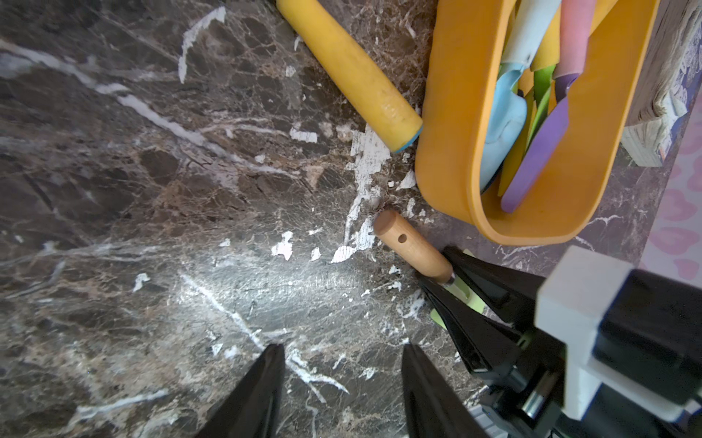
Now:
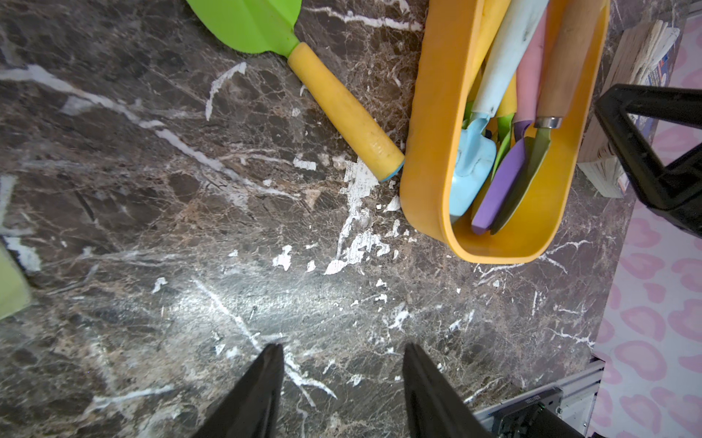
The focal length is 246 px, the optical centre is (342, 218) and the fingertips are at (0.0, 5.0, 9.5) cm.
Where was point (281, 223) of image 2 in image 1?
[278, 206]
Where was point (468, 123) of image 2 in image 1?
[499, 76]
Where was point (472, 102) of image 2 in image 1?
[504, 49]
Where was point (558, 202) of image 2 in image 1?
[602, 170]
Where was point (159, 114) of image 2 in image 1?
[121, 76]
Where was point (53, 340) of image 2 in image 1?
[22, 349]
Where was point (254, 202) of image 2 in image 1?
[246, 183]
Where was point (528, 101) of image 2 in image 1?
[575, 48]
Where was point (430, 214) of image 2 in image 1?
[455, 188]
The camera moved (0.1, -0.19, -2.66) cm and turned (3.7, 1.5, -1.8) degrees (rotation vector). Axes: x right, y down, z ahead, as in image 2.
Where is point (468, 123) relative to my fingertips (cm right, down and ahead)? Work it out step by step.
Match in image 1: (499, 76)
Lens distortion: small
Corrected for the turn = (499, 76) rotated by (-3.7, -1.5, 1.8) degrees = (489, 103)
Parallax in x = 489 − 468 = 21 px
Pixels from centre = 489 − 342 = 147 px
Depth = (focal length × move right − pixels from centre × move ahead) / parallax = (246 × 0.1 − 147 × (-2.66)) / 21 = (24.6 − (-391.02)) / 21 = 415.62 / 21 = 19.8 cm
Right of the camera ≈ 10.2 cm
Down from the camera ≈ -7.2 cm
From the fingertips = (right, down, depth) − fingertips = (10.2, -7.2, 19.8) − (0.0, 5.0, 9.5) = (10.2, -12.2, 10.3) cm
If I closed now, would that point be between the fingertips? no
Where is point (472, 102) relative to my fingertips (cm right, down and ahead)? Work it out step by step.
Match in image 1: (504, 49)
Lens distortion: small
Corrected for the turn = (504, 49) rotated by (-3.7, -1.5, 1.8) degrees = (493, 79)
Parallax in y = 79 − 102 = -23 px
Pixels from centre = 79 − 218 = -139 px
Depth = (focal length × move down − pixels from centre × move ahead) / parallax = (246 × (-0.19) − (-139) × (-2.66)) / (-23) = (-46.74 − 369.74) / (-23) = -416.48 / (-23) = 18.1 cm
Right of the camera ≈ 9.6 cm
Down from the camera ≈ -8.0 cm
From the fingertips = (right, down, depth) − fingertips = (9.6, -8.0, 18.1) − (0.0, 5.0, 9.5) = (9.6, -13.0, 8.6) cm
If I closed now, would that point be between the fingertips? no
